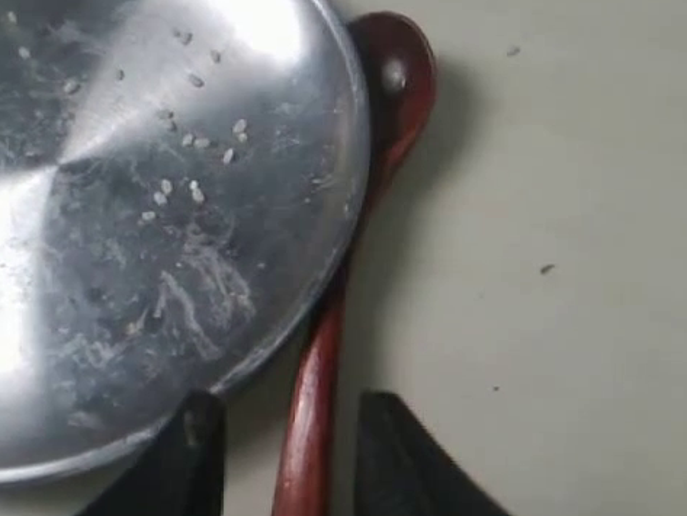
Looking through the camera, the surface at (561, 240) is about 8.3 inches away.
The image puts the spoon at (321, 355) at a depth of 7.3 inches.
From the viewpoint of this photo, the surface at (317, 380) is 7.2 inches away.
